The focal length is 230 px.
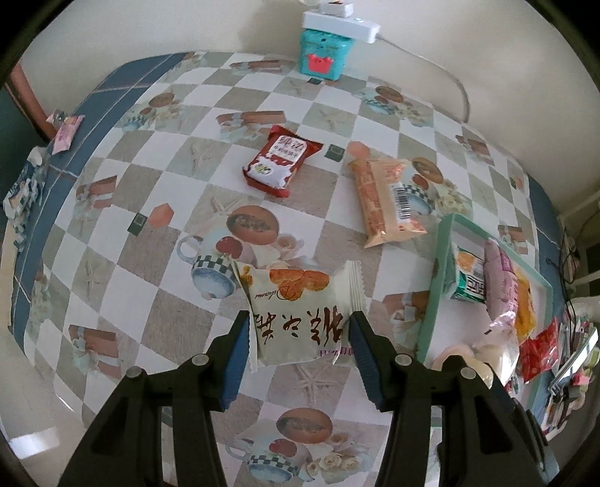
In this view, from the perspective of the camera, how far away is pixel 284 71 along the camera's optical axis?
30.0 cm

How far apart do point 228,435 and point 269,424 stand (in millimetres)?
42

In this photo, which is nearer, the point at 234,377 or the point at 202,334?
the point at 234,377

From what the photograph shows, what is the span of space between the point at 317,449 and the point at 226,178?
0.29 m

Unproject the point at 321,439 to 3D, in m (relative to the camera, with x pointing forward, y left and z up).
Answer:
(0.167, -0.022, -0.172)

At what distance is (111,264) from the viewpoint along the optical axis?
0.19 meters

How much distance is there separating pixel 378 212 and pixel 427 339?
0.418ft

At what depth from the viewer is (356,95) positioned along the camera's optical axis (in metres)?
0.29

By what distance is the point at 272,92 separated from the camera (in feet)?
0.91

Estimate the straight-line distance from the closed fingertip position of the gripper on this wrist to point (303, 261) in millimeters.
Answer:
89

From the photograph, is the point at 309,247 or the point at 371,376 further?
the point at 309,247

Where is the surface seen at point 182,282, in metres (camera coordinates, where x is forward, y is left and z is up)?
(0.197, 0.110, -0.024)

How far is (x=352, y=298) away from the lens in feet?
0.39

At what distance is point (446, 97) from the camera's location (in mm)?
294

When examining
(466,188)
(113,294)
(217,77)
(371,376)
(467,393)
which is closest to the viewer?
(467,393)

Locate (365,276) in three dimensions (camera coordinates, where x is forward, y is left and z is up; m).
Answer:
(0.214, -0.063, -0.018)

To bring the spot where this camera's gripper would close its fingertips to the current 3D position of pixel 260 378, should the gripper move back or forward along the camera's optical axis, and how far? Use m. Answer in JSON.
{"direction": "forward", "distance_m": 0.050}

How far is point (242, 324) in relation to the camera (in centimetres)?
10.0

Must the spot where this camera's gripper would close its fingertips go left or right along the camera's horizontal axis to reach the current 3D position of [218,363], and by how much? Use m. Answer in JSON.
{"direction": "left", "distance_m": 0.029}

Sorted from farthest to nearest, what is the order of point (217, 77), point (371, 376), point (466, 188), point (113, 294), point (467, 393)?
1. point (217, 77)
2. point (466, 188)
3. point (113, 294)
4. point (371, 376)
5. point (467, 393)

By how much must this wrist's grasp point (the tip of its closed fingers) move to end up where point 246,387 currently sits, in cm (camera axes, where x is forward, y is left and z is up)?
(4.6, 4.6, -8.1)

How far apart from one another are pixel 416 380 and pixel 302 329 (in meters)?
0.07

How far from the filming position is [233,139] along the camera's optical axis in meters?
0.25

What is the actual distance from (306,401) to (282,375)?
3.3 cm

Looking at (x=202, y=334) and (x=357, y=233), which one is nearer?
(x=202, y=334)

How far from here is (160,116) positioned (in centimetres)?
25.2

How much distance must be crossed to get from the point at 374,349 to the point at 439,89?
47.3 cm
